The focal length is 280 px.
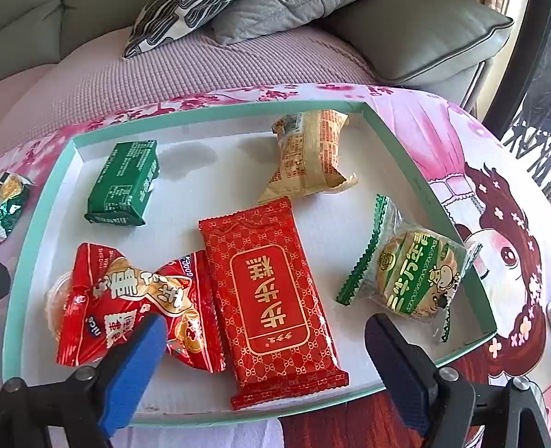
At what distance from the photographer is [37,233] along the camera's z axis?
155 millimetres

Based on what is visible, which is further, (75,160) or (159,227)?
(75,160)

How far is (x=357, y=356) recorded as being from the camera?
0.141m

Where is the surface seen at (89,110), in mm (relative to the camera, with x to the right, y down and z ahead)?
(-258, -163, 313)

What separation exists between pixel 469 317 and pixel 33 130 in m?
0.546

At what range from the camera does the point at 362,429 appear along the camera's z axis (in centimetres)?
11.7

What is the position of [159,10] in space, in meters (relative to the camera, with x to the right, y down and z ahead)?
(-0.180, -0.346, 0.331)

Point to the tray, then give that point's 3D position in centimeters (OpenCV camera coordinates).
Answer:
(42, 216), at (-17.9, -0.8, 16.4)

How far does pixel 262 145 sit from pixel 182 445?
230 mm

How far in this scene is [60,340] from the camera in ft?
0.309

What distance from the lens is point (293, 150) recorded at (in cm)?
18.4

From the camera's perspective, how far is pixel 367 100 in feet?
0.989

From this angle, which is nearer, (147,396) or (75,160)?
(147,396)

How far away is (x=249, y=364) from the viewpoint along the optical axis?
0.127 m

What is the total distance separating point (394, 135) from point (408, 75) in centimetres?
22.3

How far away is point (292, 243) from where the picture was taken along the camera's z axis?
16.6 cm

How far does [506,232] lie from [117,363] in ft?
0.952

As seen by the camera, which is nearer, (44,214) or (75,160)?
(44,214)
